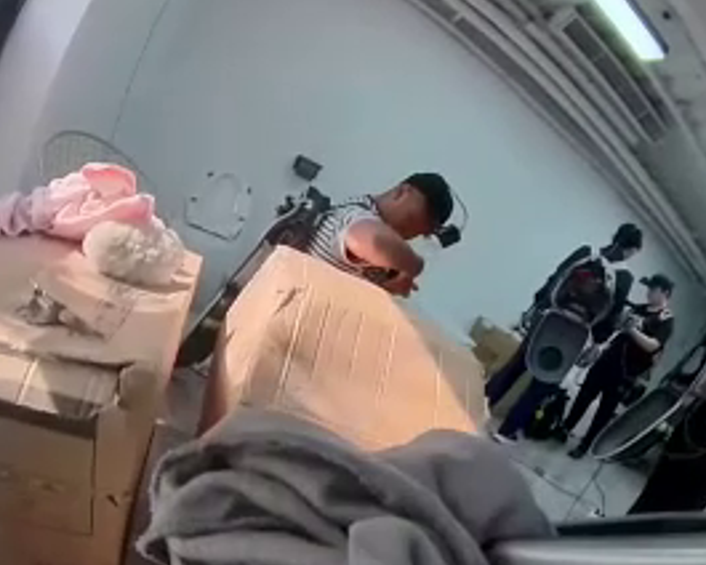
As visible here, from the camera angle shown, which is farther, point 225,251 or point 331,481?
point 225,251

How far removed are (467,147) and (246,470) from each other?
3559 mm

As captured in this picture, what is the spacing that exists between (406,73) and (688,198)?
3021 mm

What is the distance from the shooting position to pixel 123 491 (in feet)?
1.516

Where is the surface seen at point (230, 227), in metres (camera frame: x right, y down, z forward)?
(-0.771, -0.361, 2.673)

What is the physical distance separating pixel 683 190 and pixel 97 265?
466.5cm

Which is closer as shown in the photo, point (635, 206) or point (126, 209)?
point (126, 209)

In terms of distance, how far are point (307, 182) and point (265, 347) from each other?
2.543 m

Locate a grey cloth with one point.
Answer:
[345, 513]

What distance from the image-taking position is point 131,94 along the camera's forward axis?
7.165ft

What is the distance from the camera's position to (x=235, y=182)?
268.8 centimetres

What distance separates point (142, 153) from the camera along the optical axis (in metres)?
2.732

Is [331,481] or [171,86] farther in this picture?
[171,86]

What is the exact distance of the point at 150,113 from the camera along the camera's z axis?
269.7 cm

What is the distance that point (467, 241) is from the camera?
11.573 feet

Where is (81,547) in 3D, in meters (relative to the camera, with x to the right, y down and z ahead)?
(-0.422, 0.345, 0.466)

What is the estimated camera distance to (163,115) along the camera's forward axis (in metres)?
2.723

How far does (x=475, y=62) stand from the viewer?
10.426ft
